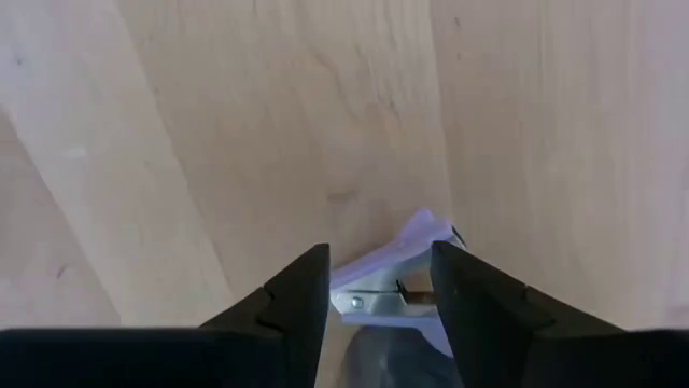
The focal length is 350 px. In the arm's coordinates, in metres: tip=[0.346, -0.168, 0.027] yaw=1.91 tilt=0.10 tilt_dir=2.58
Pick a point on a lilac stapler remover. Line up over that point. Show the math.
Lilac stapler remover: pixel (393, 271)
Spot straight below the gripper: (367, 222)
Gap right in the picture: about 0.006 m
Gap up in the picture: about -0.011 m
Picture right, in the arm's axes = (cos(yaw), sin(yaw)) = (cos(1.91), sin(1.91)) = (-0.333, 0.943)
Picture up, in the arm's axes = (-sin(yaw), cos(yaw)) = (-0.943, -0.333)
Move = gap right * picture right + gap up * picture up = 0.006 * (-0.333, 0.943) + (-0.011) * (-0.943, -0.333) = (0.008, 0.009) m
New position = tip + move = (0.346, -0.168) + (0.008, 0.009) = (0.354, -0.159) m
Length of the move = sqrt(0.008^2 + 0.009^2) = 0.012 m
Lined up before moving (within 0.02 m)? 0.012 < 0.02, so yes
